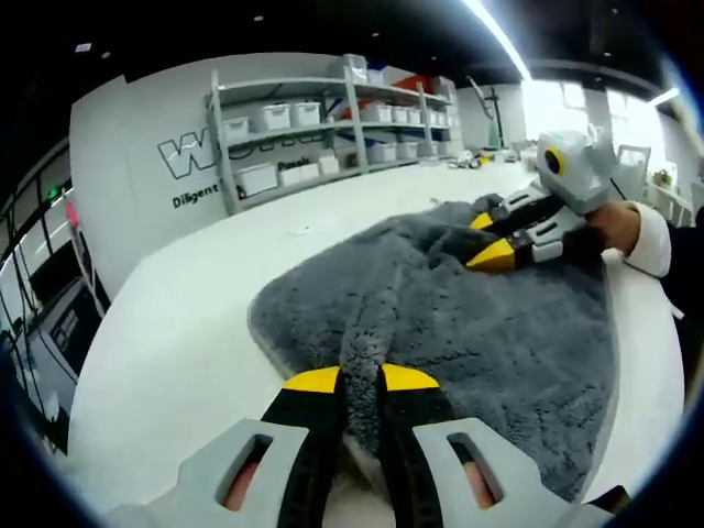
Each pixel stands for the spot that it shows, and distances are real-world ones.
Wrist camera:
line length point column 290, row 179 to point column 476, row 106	4.71 m
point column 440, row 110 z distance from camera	3.83 m
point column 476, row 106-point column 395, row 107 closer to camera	point column 395, row 107
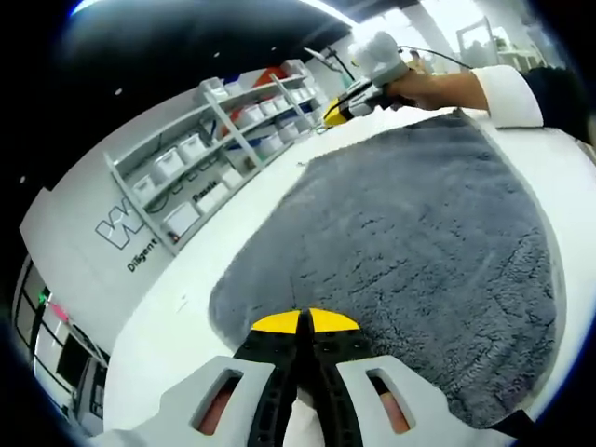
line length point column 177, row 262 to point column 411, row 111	0.91 m
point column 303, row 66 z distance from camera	3.95 m
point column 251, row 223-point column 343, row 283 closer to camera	point column 343, row 283
